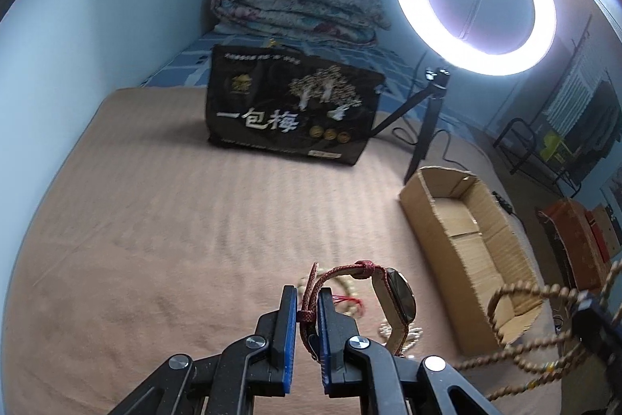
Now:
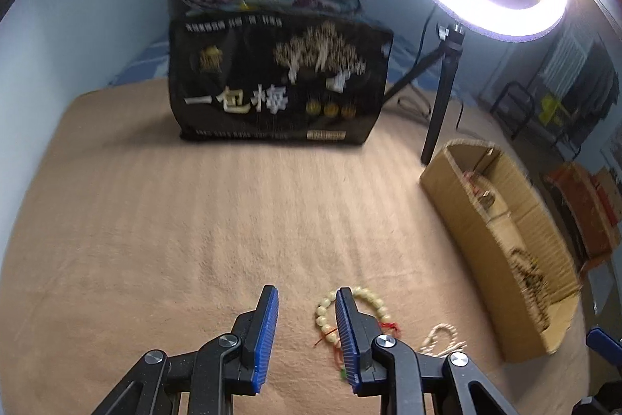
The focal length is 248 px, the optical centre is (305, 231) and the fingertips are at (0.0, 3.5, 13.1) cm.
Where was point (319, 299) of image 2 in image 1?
[303, 274]
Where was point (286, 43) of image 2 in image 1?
[300, 79]
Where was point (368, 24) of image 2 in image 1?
[368, 67]
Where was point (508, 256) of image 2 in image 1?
[468, 266]
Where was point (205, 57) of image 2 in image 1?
[238, 82]
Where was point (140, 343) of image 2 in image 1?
[160, 291]
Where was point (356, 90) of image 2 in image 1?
[352, 121]
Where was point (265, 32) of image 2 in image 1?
[285, 69]
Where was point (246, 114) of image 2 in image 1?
[263, 130]
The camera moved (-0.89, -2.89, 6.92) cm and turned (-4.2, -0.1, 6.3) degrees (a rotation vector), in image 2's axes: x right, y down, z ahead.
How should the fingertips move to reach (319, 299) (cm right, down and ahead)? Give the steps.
Same point in image 1: (303, 274)
Lens distortion: small
With the camera's turn undone = (303, 274) rotated by (4.2, 0.1, -6.3) degrees = (307, 255)
Shift in y = 255 − 299 = -44 px
Pixels from centre = 255 − 231 = 24 px
Depth = (focal length × move down − pixels from centre × move ahead) ÷ shift = (248 × (-2.89) − 24 × 6.92) ÷ (-44) = (-716.72 − 166.08) ÷ (-44) = -882.8 ÷ (-44) = 20.1 cm
Right of the camera ≈ 1.2 cm
Down from the camera ≈ 5.7 cm
Offset = (right, down, depth) − fingertips = (1.2, 5.7, 20.1) − (0.0, 3.5, 13.1) = (1.2, 2.2, 7.0) cm
If I closed now, would that point be between the fingertips? no
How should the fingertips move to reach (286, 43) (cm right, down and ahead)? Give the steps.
Same point in image 1: (300, 79)
Lens distortion: too large to triangulate
Estimated depth ≈ 19.5 cm
Right of the camera ≈ -1.9 cm
Down from the camera ≈ -18.8 cm
Offset = (right, down, depth) − fingertips = (-1.9, -18.8, 19.5) − (0.0, 3.5, 13.1) = (-1.9, -22.3, 6.4) cm
If I closed now, would that point be between the fingertips? no
